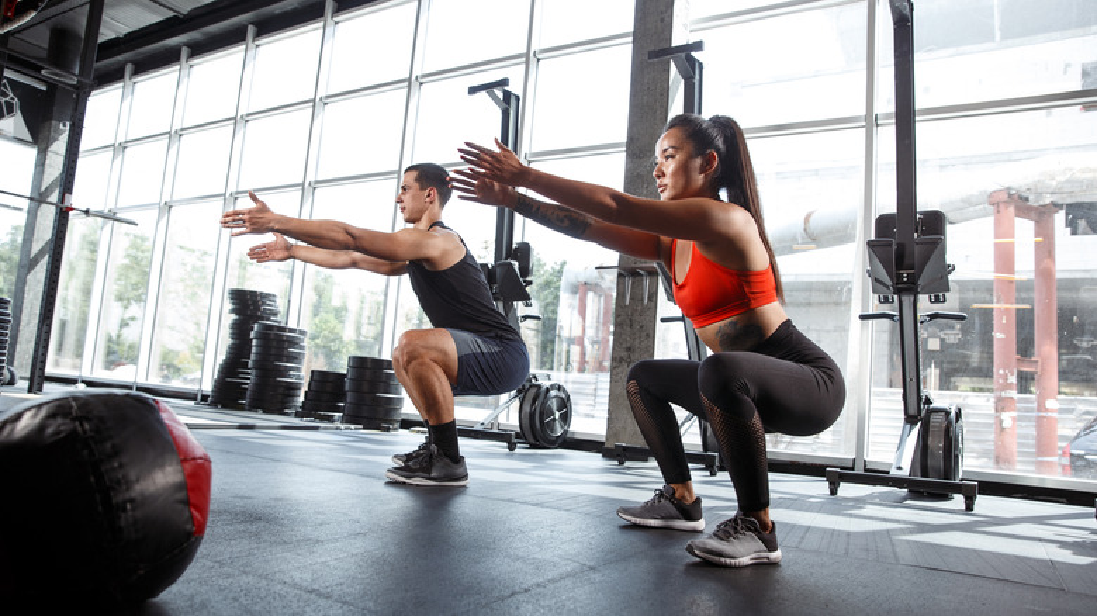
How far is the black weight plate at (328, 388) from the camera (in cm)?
674.2
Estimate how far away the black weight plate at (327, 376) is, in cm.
676.2
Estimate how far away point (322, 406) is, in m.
6.719
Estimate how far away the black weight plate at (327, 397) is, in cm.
673.4
